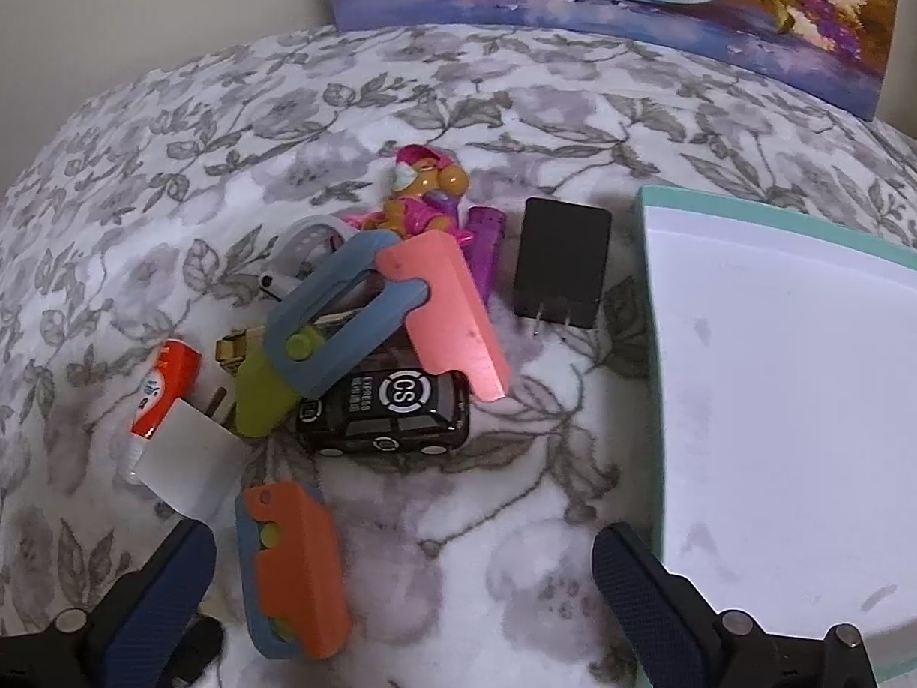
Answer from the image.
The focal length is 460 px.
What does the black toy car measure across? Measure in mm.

Roughly 35 millimeters

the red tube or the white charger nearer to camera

The white charger

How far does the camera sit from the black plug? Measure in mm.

Roughly 182 millimeters

